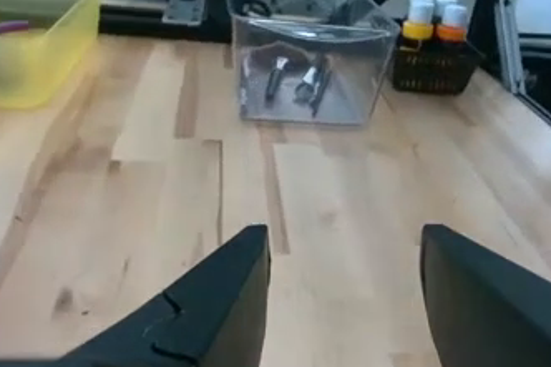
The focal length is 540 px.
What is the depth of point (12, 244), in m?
0.321
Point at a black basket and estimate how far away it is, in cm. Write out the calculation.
Location: (435, 68)
Endpoints: (436, 47), (436, 93)
Size in pixels = 93 - 47 = 46 px
True size ≈ 5.6 cm
Depth = focal length × true size / size in pixels = 540 × 5.6 / 46 = 65.7 cm
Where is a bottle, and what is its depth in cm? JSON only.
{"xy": [417, 29], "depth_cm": 61.1}
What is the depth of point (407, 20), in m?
0.624
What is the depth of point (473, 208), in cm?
42.2
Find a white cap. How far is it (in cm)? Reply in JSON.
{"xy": [457, 15], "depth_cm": 60.9}
